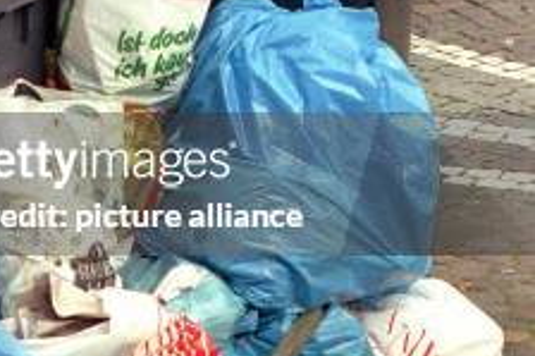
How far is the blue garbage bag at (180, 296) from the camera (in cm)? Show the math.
Edge pixels: (132, 257), (244, 328)
Actual size ≈ 26.2 cm
Apparent size = √((244 - 132)² + (328 - 257)²) = 133 px
Focal length ≈ 4500 px
Depth = focal length · actual size / apparent size = 4500 · 26.2 / 133 = 886.5 cm
